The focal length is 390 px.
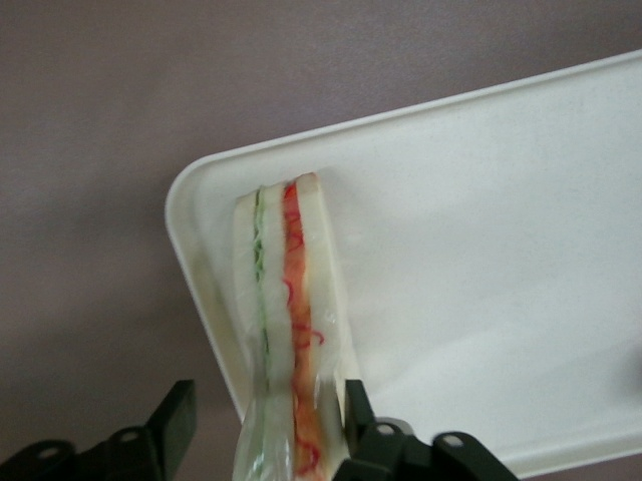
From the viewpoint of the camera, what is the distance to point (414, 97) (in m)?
0.21

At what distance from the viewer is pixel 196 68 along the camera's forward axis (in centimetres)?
20.2

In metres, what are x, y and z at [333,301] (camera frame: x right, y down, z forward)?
(0.004, 0.024, 0.167)

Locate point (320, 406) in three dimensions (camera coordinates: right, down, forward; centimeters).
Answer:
(-0.1, 6.0, 14.5)

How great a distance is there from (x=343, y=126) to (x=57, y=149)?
15.6cm

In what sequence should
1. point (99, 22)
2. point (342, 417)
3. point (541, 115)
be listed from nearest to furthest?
1. point (342, 417)
2. point (99, 22)
3. point (541, 115)

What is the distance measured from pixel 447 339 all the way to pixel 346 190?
0.12 metres

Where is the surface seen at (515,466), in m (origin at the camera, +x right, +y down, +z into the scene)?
(0.137, 0.158, 0.277)

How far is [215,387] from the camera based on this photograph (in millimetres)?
255

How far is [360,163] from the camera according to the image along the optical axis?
219 mm

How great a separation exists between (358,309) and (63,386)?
0.20 m

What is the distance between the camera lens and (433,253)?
0.23 m

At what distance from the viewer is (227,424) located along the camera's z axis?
0.863 feet

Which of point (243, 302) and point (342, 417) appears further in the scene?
point (243, 302)

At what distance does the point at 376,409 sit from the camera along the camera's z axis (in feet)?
0.87

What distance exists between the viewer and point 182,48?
0.20 meters

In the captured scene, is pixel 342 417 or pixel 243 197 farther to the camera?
pixel 243 197

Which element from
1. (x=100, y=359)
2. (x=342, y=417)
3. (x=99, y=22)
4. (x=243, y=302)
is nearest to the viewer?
(x=342, y=417)

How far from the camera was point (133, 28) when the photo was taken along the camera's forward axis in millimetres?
196

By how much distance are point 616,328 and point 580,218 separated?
84 mm

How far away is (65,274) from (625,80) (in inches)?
13.29

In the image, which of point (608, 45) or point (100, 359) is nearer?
point (608, 45)

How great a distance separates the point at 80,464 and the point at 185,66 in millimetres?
181
